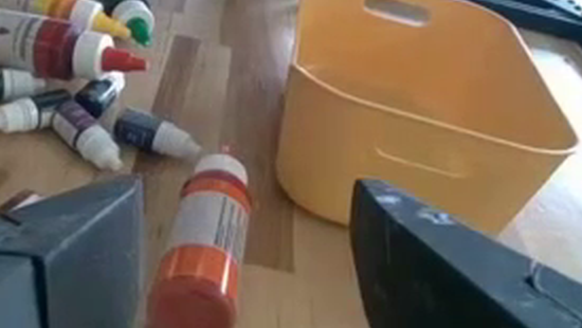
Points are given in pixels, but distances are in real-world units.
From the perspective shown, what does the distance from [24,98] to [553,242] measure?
0.315 metres

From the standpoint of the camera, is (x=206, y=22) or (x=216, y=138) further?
(x=206, y=22)

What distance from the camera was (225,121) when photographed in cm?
43.0

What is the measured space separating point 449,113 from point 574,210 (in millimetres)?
98

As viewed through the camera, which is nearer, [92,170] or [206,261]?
[206,261]

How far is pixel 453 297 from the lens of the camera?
79mm

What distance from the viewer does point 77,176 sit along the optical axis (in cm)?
34.1

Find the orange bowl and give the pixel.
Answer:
[411, 119]

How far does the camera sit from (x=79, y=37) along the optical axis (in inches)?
14.66

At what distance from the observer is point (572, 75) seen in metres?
0.681

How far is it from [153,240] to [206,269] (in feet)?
0.215

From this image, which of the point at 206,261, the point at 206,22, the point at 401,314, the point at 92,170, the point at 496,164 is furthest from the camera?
the point at 206,22

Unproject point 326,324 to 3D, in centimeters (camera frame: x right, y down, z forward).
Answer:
(1.4, 6.9, 31.5)

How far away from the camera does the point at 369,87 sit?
0.512 metres

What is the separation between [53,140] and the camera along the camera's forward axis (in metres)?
0.359

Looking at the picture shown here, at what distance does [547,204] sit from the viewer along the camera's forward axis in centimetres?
46.2

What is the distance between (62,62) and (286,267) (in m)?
0.166

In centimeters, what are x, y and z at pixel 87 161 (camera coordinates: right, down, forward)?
(-10.7, -0.1, 35.3)

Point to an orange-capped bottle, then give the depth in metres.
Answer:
(199, 244), 0.276 metres
